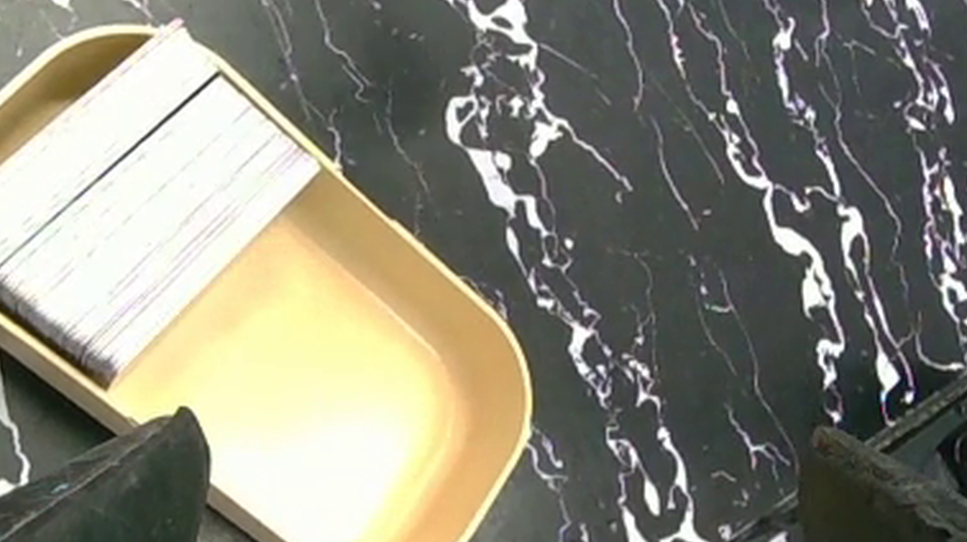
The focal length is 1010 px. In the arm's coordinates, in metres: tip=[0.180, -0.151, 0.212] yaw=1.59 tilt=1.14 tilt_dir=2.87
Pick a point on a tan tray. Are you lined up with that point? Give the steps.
Tan tray: pixel (354, 382)
Where the gripper would land if it went straight down: (162, 469)
Offset right in the image ≈ 0.062 m
Offset up in the image ≈ 0.032 m
Image right, in the arm's axes = (cos(yaw), sin(yaw)) = (cos(1.59), sin(1.59)) = (-0.019, 1.000)
Image up, in the arm's axes = (-sin(yaw), cos(yaw)) = (-1.000, -0.019)
Move = offset right × image right + offset up × image up = 0.062 × (-0.019, 1.000) + 0.032 × (-1.000, -0.019) = (-0.033, 0.061) m
Target = tip + move = (0.180, -0.151) + (-0.033, 0.061) = (0.147, -0.090) m
Length of the move = √((-0.033)² + 0.061²) = 0.069 m
Lined up (within 0.02 m)? 0.069 ≥ 0.02, so no
